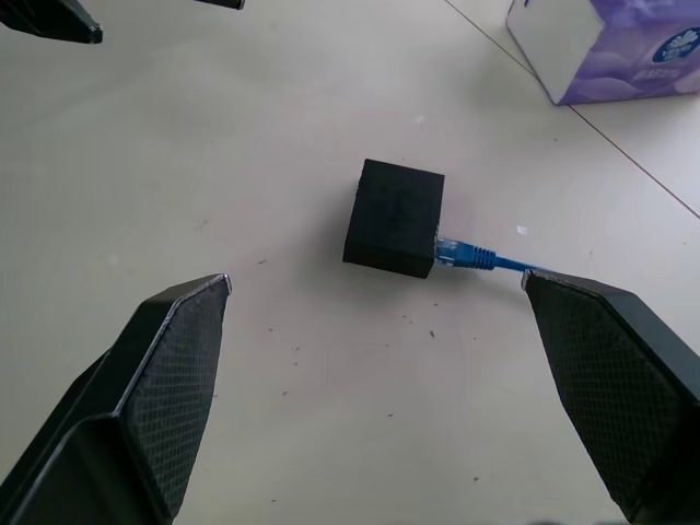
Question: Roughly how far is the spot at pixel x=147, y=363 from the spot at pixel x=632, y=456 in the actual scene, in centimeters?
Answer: roughly 7.5 cm

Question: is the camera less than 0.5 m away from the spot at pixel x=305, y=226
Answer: yes

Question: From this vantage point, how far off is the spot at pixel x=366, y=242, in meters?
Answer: roughly 0.205 m

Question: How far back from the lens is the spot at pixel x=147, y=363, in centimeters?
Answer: roughly 6.2 cm

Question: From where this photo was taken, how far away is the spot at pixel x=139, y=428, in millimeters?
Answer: roughly 59 mm

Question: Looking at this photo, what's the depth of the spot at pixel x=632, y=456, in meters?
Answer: roughly 0.066 m

